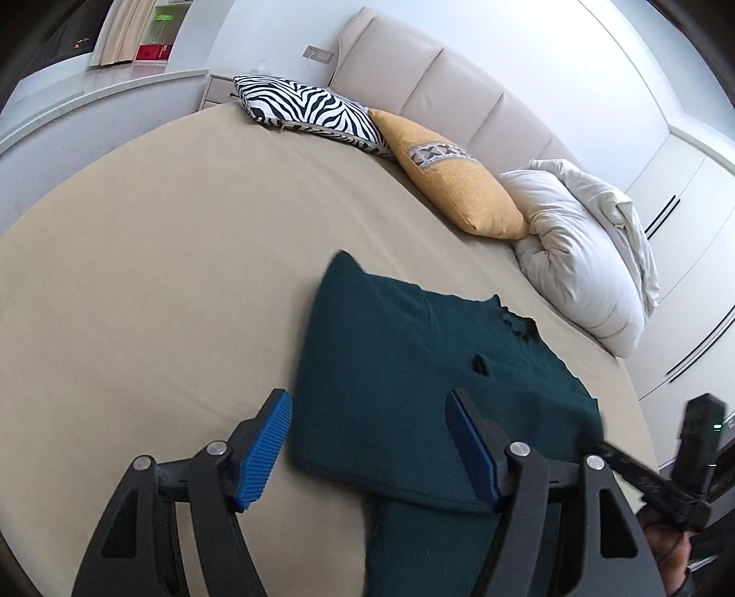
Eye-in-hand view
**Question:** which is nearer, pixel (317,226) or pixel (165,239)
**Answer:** That's pixel (165,239).

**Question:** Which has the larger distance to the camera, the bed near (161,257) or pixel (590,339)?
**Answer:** Looks like pixel (590,339).

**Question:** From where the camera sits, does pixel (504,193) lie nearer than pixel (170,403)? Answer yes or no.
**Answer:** No

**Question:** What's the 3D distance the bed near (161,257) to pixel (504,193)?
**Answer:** That's roughly 688 millimetres.

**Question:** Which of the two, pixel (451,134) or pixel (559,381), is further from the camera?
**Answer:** My answer is pixel (451,134).

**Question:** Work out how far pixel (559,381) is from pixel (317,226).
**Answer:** I'd say 408 millimetres.

